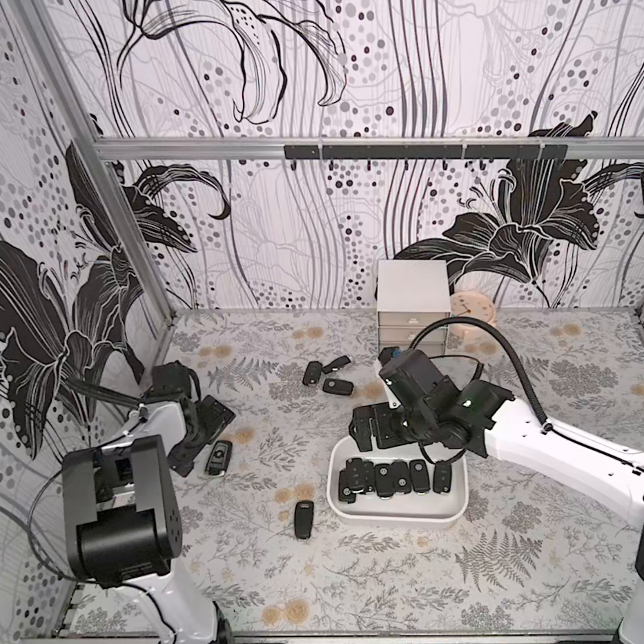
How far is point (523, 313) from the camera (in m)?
1.239
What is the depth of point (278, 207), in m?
1.054
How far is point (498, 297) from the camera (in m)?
1.247
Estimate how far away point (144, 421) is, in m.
0.593
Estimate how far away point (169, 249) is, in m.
1.129
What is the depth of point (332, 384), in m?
1.080
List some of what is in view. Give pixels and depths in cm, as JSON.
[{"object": "black key", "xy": [368, 466], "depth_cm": 95.5}, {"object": "black key near tray", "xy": [350, 477], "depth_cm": 93.2}, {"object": "black key front", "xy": [384, 475], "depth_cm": 94.2}, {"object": "black upright key", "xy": [304, 511], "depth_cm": 90.4}]
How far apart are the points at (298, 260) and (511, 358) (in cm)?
68.5
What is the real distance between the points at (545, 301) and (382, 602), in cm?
80.3
